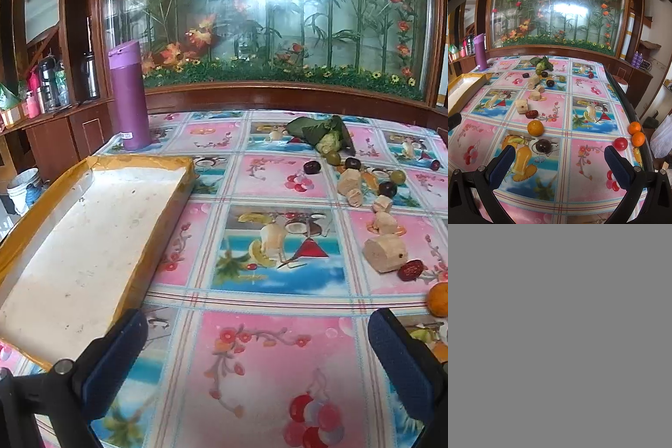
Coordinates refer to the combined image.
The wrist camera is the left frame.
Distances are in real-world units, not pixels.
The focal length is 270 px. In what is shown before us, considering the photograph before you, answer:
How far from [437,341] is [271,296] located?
15.6 centimetres

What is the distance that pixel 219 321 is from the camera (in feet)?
0.664

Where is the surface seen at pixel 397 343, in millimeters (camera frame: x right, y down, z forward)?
(60, 42, 72)

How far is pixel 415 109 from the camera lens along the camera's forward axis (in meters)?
1.028

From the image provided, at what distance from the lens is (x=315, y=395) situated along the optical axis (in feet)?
0.475

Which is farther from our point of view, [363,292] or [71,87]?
[71,87]

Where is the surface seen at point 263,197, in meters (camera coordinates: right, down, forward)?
(0.050, -0.034, 0.332)

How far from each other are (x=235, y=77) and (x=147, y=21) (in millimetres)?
596

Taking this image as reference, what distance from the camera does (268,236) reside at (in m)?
0.275

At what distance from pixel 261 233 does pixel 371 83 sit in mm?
1291

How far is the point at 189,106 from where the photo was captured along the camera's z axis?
1.276 m

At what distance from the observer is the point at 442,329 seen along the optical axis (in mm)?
160

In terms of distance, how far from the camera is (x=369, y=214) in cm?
29.1

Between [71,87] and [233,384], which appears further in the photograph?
[71,87]

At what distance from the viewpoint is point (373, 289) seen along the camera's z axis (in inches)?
8.21

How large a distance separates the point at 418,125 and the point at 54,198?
1.561 meters
